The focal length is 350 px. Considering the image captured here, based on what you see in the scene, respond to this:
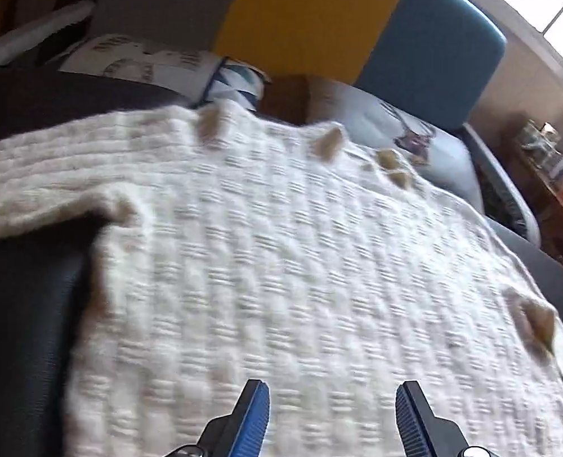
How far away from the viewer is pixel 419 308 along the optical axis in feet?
0.74

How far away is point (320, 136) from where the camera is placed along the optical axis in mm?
333

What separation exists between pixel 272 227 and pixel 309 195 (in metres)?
0.05

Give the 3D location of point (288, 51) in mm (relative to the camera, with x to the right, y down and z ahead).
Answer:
(3, -449, 791)

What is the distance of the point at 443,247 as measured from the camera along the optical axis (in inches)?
11.27

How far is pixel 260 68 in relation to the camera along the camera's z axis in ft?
2.68

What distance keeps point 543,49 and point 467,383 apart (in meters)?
1.40

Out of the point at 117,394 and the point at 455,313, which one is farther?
the point at 455,313

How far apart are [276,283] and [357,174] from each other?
0.16 meters

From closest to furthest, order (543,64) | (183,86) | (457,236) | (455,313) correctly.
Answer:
1. (455,313)
2. (457,236)
3. (183,86)
4. (543,64)

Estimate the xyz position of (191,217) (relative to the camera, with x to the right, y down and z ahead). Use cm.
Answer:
(-5.5, -0.8, 20.8)

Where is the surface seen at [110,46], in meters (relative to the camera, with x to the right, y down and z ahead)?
(-0.342, -0.371, 0.555)

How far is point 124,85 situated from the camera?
0.32 meters

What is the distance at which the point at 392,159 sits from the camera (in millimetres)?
354

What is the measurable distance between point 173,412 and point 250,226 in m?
0.12

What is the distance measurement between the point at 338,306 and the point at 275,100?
702mm

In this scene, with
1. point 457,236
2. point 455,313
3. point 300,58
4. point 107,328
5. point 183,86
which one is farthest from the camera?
point 300,58

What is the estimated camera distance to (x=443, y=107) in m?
0.86

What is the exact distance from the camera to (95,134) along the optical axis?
0.23 metres

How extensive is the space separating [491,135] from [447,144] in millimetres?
666

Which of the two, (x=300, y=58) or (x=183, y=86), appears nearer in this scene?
(x=183, y=86)

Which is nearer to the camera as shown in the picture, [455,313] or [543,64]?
[455,313]

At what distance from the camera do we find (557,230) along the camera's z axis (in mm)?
951
